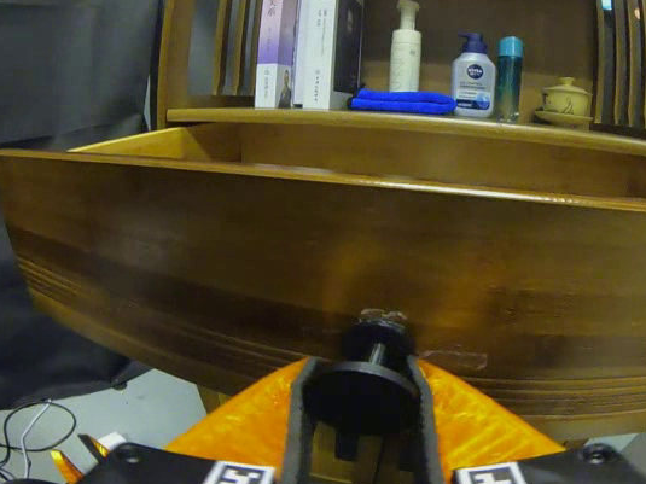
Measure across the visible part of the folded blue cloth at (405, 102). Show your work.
Real size: about 13.1 cm
Opposite edges: (351, 99), (456, 105)
Size in pixels = sqrt((456 - 351)^2 + (105 - 99)^2) = 105 px
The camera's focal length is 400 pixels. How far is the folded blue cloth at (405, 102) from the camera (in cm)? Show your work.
Depth = focal length * real size / size in pixels = 400 * 13.1 / 105 = 49.9 cm
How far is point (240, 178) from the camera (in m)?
0.132
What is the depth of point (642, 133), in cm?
38.8
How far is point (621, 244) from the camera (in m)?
0.113
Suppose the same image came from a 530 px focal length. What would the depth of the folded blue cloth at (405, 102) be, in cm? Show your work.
Depth = focal length * real size / size in pixels = 530 * 13.1 / 105 = 66.1 cm
